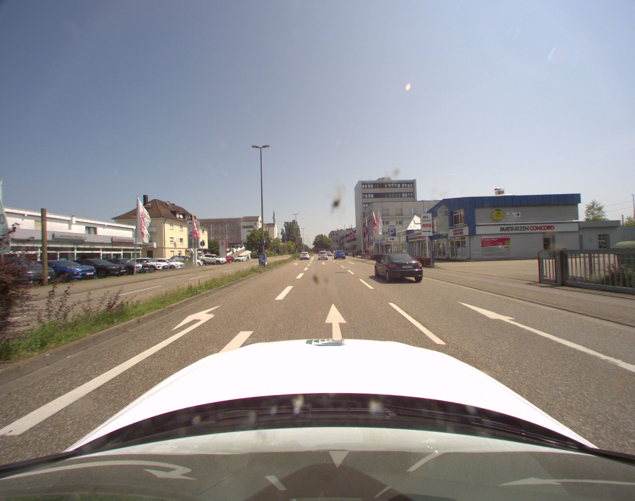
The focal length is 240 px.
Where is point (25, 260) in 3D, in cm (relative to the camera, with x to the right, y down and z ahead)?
(-418, 16, 335)

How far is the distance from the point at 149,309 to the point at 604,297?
11928 mm

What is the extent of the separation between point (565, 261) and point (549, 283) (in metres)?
0.96

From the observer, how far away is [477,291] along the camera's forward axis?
849 cm

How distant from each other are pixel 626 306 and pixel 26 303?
1140cm

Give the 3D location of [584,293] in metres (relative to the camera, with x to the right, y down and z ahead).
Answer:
(7.77, 1.30, 7.04)

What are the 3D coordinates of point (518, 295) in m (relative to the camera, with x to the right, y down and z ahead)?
(6.14, 1.43, 7.41)

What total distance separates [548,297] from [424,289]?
11.3 feet

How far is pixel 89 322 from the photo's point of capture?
449 cm

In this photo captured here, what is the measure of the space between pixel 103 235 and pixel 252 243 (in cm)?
4716

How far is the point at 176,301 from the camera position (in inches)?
268

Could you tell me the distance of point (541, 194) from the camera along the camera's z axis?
2456 cm

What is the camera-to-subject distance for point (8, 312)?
3.10m

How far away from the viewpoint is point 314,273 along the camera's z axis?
659 inches

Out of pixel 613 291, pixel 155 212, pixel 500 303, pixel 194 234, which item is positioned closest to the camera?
pixel 500 303

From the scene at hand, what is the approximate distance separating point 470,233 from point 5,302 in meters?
28.9

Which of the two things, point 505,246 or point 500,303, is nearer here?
point 500,303

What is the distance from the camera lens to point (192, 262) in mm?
30394

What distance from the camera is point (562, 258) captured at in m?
8.38

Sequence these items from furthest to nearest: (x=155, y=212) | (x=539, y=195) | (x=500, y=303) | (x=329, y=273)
(x=155, y=212) > (x=539, y=195) > (x=329, y=273) > (x=500, y=303)

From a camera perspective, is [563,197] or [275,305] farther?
[563,197]

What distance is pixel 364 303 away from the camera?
6.85m

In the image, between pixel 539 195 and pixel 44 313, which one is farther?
pixel 539 195
